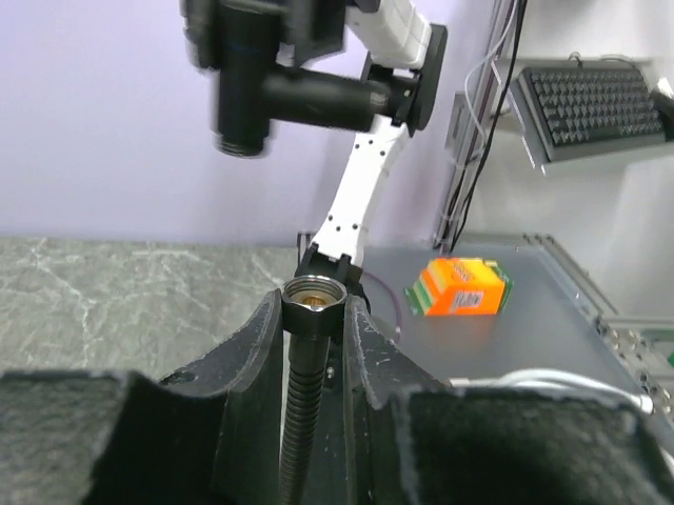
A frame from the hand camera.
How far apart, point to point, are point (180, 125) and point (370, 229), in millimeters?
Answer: About 419 millimeters apart.
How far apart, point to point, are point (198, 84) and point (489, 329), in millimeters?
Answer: About 635 millimeters apart.
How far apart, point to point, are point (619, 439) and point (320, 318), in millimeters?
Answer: About 92 millimeters apart.
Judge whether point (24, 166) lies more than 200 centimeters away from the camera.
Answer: Nope
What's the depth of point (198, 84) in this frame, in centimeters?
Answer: About 69.1 centimeters.
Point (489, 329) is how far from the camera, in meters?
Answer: Somewhere near 0.677 meters.
